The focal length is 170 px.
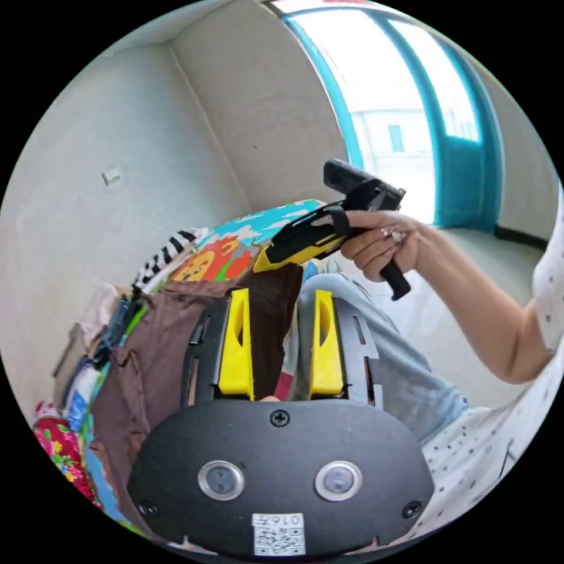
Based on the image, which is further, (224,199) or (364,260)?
(224,199)

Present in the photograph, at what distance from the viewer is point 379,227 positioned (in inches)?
5.46

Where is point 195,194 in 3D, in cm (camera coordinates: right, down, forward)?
(-95.8, -101.7, 149.6)

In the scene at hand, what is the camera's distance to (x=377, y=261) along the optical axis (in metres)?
0.151

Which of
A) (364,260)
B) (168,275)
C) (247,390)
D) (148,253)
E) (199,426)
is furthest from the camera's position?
(148,253)

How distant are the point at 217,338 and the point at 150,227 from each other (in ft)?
5.466

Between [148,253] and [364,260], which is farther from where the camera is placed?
[148,253]

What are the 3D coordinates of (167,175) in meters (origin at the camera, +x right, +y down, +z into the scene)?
(-1.153, -1.112, 1.178)

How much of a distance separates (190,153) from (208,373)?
7.344ft

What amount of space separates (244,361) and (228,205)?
223.8cm

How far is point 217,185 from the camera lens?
1.720 meters

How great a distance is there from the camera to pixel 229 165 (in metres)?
1.813

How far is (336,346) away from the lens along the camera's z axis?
0.252 feet

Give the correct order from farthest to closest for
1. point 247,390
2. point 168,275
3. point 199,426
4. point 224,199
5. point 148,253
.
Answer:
point 224,199, point 148,253, point 168,275, point 247,390, point 199,426

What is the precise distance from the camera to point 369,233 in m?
0.143

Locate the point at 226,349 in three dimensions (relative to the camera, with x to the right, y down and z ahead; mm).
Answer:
(-28, 30, 75)

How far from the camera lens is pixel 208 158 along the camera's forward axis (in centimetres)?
154.2

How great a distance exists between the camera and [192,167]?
1.391m

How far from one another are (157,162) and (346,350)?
2.025 m

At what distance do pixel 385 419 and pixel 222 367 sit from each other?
0.070 meters

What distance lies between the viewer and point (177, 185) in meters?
1.290

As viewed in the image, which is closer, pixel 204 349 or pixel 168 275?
pixel 204 349

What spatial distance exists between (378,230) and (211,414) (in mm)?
180
